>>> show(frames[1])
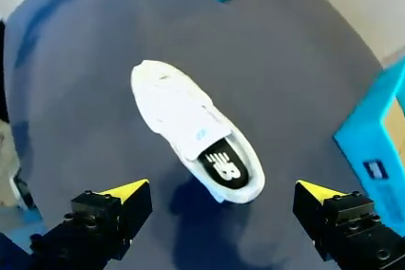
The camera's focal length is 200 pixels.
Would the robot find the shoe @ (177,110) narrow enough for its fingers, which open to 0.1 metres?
yes
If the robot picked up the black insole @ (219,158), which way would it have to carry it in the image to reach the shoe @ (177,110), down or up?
up
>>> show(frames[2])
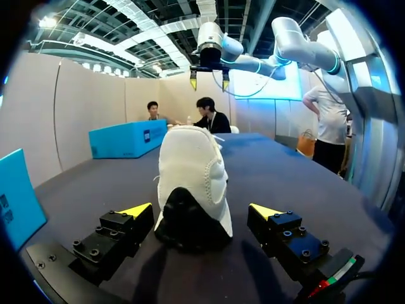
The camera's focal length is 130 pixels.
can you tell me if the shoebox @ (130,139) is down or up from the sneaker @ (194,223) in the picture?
up
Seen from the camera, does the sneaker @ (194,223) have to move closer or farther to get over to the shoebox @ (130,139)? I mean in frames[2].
farther
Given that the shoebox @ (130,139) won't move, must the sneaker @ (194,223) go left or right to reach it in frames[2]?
left
